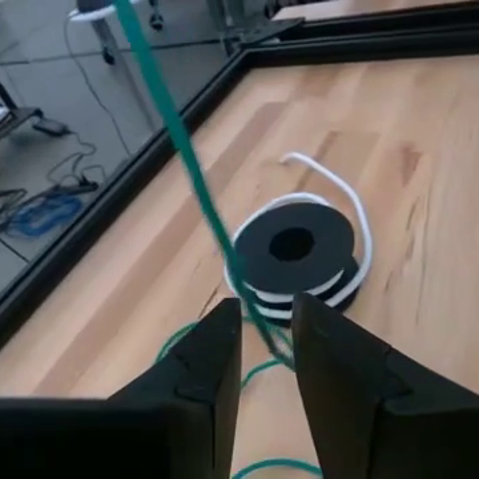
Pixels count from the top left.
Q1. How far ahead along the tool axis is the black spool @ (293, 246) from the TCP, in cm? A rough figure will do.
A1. 13 cm

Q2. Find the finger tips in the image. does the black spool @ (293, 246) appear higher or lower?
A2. higher

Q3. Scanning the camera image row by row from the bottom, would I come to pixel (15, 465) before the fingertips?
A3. yes

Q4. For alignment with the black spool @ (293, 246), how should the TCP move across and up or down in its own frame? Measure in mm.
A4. right by 26 mm, down by 30 mm

